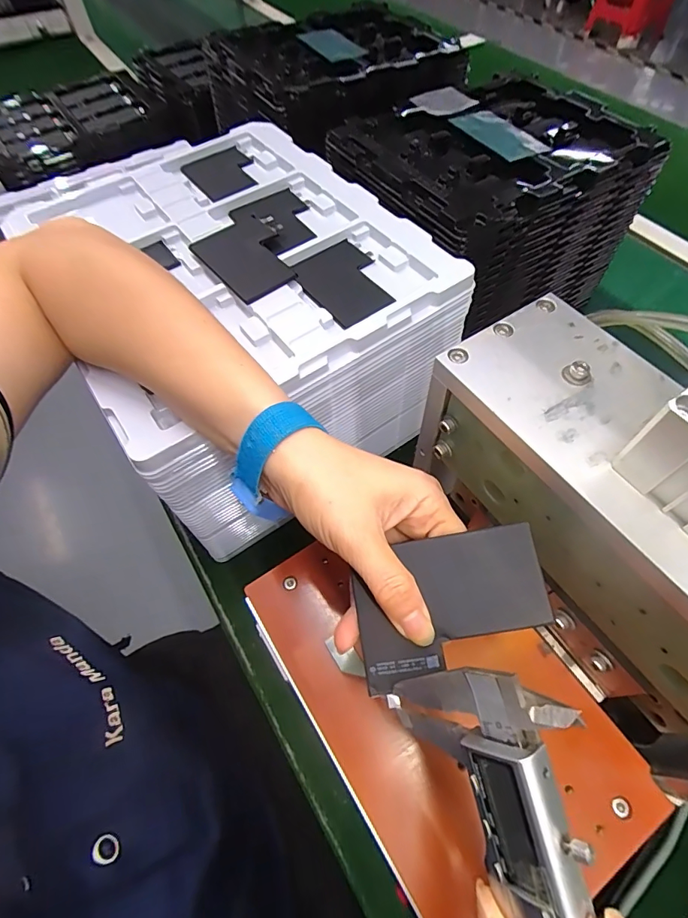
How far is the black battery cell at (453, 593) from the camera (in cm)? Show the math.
Opposite edges: (359, 631), (544, 583)
True span ≈ 9.0 cm
Apparent span = √((544 - 359)² + (631 - 583)²) = 191 px
Focal length ≈ 450 px
Depth = focal length × true span / apparent span = 450 × 9.0 / 191 = 21.2 cm
